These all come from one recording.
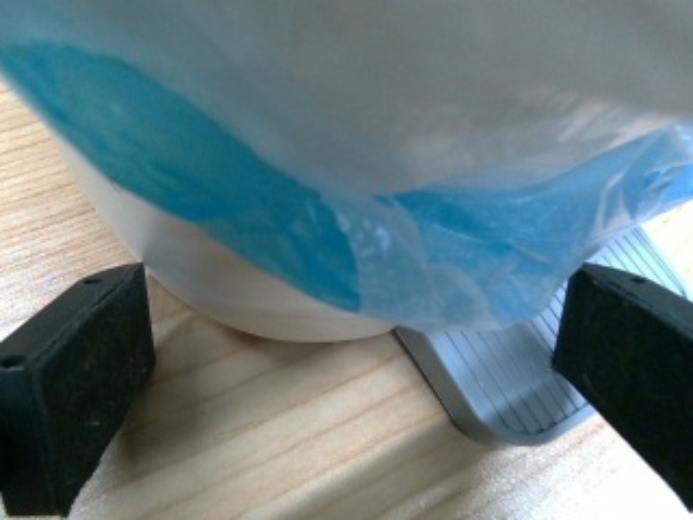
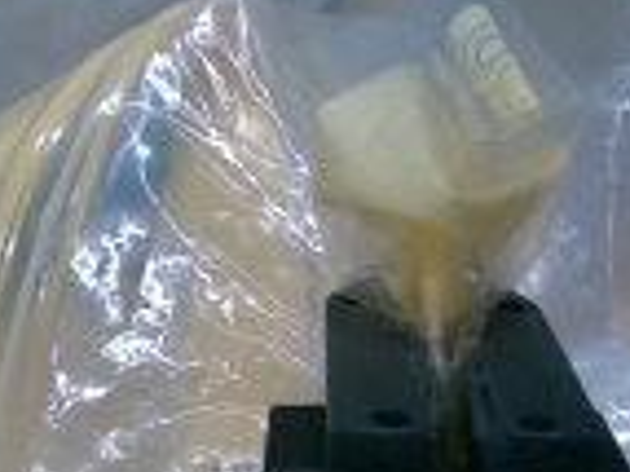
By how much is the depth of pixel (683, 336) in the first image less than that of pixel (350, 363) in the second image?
2.2 centimeters
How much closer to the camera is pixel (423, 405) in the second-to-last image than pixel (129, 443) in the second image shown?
3.6 centimeters
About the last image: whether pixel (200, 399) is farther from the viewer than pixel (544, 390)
yes
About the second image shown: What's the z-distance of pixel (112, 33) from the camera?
20.0 centimeters
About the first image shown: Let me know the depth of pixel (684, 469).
6.7 centimeters
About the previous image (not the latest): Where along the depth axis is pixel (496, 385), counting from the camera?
10.2 centimeters
